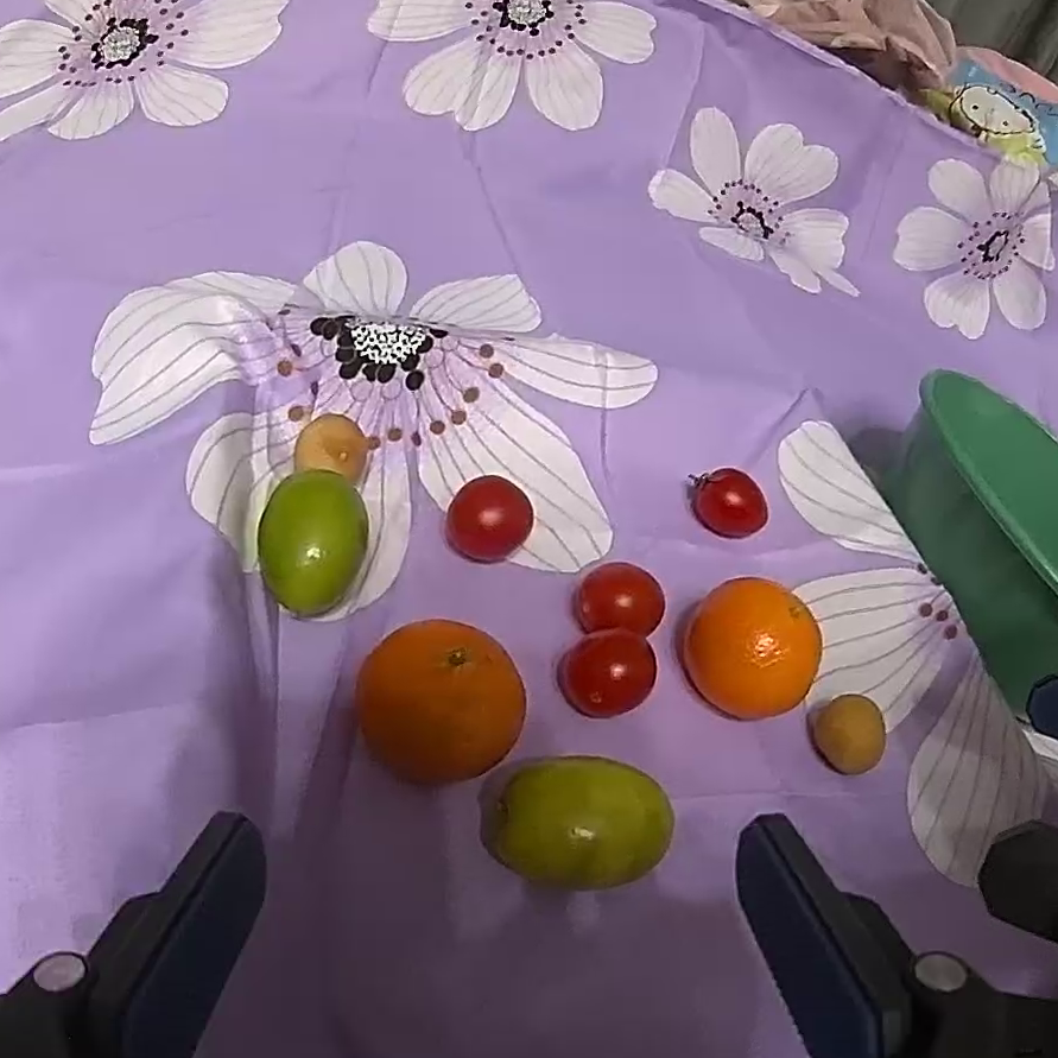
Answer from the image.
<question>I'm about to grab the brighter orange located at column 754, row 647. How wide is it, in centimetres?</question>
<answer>Maybe 4.7 cm.</answer>
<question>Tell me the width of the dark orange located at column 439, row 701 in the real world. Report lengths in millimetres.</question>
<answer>Roughly 42 mm.</answer>
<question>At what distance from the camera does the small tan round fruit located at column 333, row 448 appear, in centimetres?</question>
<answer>23.1 cm.</answer>
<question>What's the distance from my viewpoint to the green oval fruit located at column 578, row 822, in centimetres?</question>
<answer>Its depth is about 16.7 cm.</answer>
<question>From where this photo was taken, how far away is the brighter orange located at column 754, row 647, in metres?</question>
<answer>About 0.217 m from the camera.</answer>
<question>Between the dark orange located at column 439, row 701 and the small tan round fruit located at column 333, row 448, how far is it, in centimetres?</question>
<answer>It's about 10.6 cm.</answer>
